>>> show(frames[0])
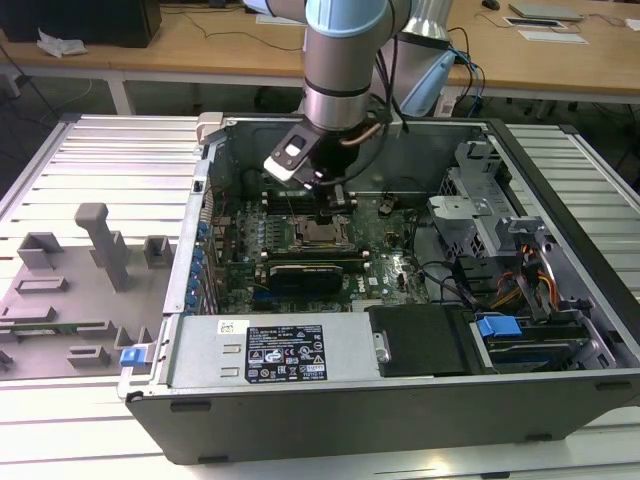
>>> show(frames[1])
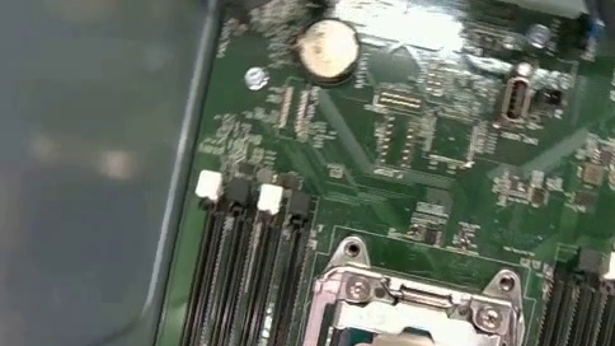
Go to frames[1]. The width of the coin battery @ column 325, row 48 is 2.2 centimeters.
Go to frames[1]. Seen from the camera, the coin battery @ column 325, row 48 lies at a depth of 17.3 centimeters.
